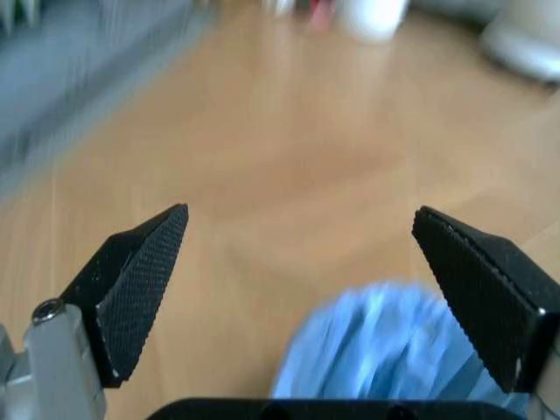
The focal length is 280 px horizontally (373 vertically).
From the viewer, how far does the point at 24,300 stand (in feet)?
1.42

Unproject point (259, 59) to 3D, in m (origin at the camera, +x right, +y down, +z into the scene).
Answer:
(-0.057, -0.360, 0.895)

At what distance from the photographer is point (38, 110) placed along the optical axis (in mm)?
626

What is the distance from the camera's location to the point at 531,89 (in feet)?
3.42

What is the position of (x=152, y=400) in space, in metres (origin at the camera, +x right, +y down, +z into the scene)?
(-0.171, 0.194, 0.387)

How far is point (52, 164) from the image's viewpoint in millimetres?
578

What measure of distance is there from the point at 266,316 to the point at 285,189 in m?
0.23

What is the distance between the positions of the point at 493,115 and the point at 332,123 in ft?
1.88

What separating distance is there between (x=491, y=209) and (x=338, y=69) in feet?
1.74

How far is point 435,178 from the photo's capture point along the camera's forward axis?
706mm

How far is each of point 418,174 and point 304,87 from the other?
0.37 meters

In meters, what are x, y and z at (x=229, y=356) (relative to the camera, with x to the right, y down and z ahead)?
(-0.072, 0.164, 0.428)

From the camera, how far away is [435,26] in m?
1.26

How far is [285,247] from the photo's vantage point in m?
0.54

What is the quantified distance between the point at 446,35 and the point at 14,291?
1.54 m

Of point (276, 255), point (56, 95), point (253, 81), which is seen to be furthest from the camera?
point (253, 81)

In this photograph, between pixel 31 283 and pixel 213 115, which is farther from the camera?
pixel 213 115

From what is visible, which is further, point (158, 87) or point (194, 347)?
point (158, 87)

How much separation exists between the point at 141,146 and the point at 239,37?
1.631 ft

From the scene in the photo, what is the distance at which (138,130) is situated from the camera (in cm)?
66.0

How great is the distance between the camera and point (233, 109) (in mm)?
744

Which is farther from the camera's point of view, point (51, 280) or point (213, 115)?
point (213, 115)

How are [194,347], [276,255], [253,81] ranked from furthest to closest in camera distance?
[253,81]
[276,255]
[194,347]
